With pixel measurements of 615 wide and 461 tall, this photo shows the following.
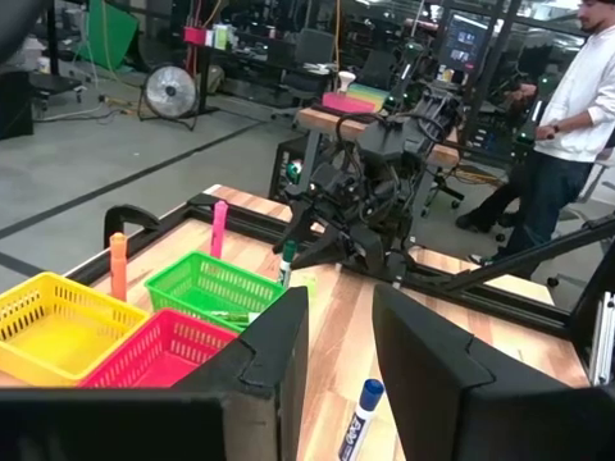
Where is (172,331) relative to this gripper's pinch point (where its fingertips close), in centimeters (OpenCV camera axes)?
(-16.9, 9.8, 37.6)

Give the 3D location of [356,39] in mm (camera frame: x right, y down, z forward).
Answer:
(454, -1764, 3824)

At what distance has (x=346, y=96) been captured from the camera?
216.8 centimetres

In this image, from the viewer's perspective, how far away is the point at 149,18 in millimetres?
4613

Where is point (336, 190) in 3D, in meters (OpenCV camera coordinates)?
(0.038, -0.053, 0.544)

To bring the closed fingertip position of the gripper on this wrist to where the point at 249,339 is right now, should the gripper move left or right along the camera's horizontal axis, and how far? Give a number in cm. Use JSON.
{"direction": "left", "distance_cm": 2.0}

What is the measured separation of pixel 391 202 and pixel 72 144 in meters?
3.357

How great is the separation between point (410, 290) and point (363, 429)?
398 mm

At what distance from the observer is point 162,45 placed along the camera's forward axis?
4.652 metres

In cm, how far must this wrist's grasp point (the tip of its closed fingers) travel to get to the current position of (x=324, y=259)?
46.0

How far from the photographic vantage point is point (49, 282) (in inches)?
19.40

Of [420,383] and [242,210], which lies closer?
[420,383]

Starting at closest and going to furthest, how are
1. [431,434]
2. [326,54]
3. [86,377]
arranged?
[431,434] < [86,377] < [326,54]

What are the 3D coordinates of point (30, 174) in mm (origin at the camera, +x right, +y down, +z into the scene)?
(-1791, -360, 2653)

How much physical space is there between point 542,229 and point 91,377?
2252 millimetres

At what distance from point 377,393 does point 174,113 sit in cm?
421.2

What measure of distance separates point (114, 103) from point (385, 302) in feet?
15.574

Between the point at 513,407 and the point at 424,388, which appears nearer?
the point at 513,407

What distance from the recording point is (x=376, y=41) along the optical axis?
3.799m

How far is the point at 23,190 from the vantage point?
8.118 ft

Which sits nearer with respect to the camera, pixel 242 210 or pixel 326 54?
pixel 242 210

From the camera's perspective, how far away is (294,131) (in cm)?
480.8

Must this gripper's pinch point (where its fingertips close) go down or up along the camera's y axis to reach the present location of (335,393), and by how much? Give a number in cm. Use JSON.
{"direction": "down", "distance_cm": 17.6}

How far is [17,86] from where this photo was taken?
3.022 m

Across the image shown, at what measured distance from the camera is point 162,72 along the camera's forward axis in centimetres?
396.0

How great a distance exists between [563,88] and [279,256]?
180.6 centimetres

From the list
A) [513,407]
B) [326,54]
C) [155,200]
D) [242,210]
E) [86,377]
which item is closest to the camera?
[513,407]
